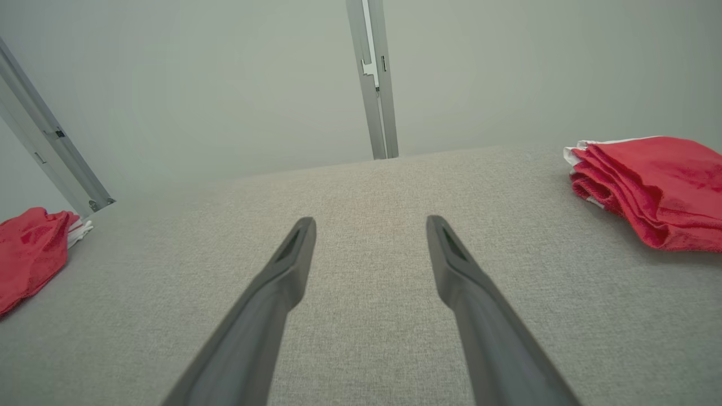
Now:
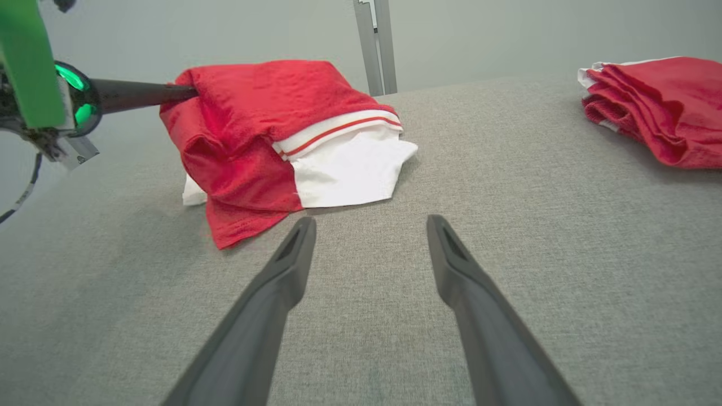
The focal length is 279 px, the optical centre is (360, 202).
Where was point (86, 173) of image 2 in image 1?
[96, 226]
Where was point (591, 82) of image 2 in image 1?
[576, 160]
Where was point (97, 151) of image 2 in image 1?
[109, 196]
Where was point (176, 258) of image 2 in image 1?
[175, 325]
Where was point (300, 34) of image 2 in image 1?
[309, 99]
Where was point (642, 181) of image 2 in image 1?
[629, 262]
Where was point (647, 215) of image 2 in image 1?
[635, 298]
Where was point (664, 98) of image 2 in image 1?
[644, 182]
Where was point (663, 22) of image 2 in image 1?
[648, 91]
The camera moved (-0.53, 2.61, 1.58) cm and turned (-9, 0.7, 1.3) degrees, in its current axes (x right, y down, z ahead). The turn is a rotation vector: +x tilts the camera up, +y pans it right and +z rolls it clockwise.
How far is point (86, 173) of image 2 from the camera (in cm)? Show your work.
In image 1: (96, 226)
Lens distortion: too large to triangulate
Depth by eye ≈ 45.7 cm
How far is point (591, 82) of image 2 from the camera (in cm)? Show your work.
In image 1: (576, 160)
Lens distortion: too large to triangulate
Depth by eye ≈ 28.5 cm
